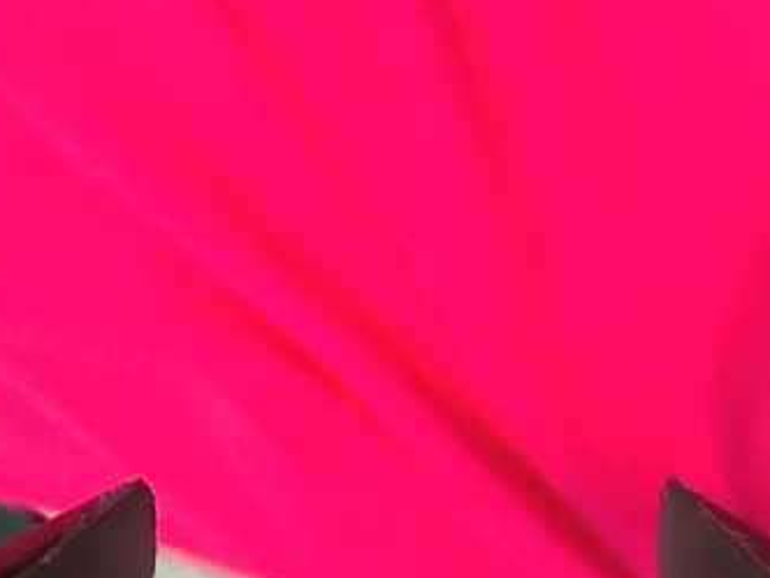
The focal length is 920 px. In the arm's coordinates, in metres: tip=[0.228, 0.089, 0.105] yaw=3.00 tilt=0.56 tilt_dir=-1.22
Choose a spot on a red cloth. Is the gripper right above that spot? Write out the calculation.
Red cloth: at (402, 200)
Where the gripper would land: (520, 337)
Error right in the picture ≈ -0.030 m
Error up in the picture ≈ 0.033 m
Picture right, in the arm's axes = (cos(yaw), sin(yaw)) = (cos(3.00), sin(3.00)) = (-0.990, 0.141)
Picture up, in the arm's axes = (-sin(yaw), cos(yaw)) = (-0.141, -0.990)
Move = error right × picture right + error up × picture up = -0.030 × (-0.990, 0.141) + 0.033 × (-0.141, -0.990) = (0.025, -0.037) m
New position = tip + move = (0.228, 0.089) + (0.025, -0.037) = (0.253, 0.052) m
Distance to move = √(0.025² + (-0.037)²) = 0.045 m
Lined up (within 0.02 m)? 0.045 ≥ 0.02, so no
